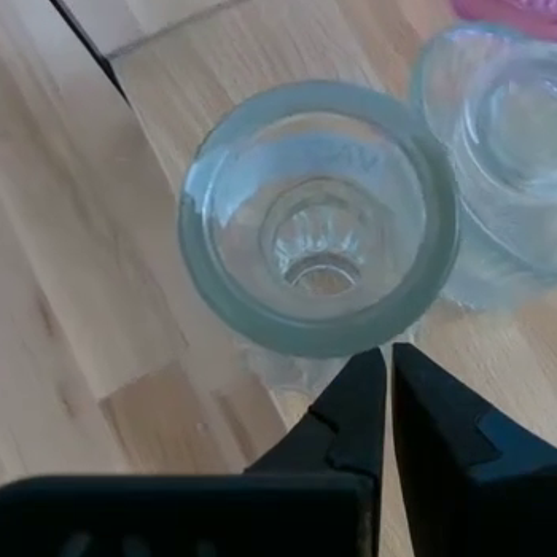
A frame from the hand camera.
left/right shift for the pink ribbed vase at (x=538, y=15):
right 5.7 cm
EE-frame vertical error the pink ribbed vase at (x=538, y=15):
up 7.8 cm
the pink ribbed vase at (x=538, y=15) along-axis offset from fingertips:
10.1 cm
